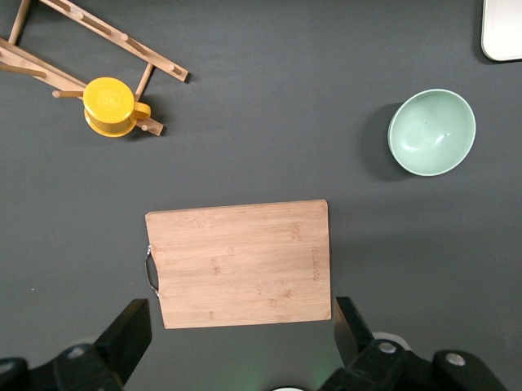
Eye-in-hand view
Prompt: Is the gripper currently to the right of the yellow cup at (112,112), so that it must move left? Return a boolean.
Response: True

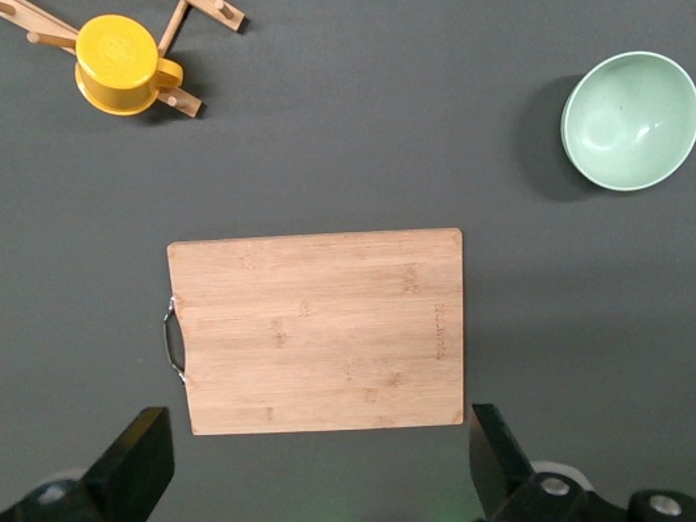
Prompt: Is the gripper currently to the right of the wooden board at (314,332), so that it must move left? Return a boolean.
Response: True

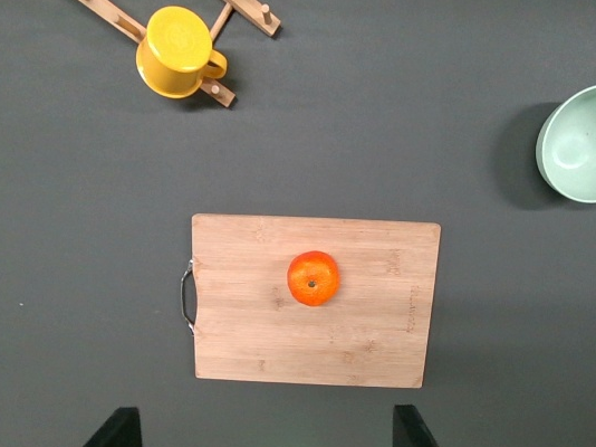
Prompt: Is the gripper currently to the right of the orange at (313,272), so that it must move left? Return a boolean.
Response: False

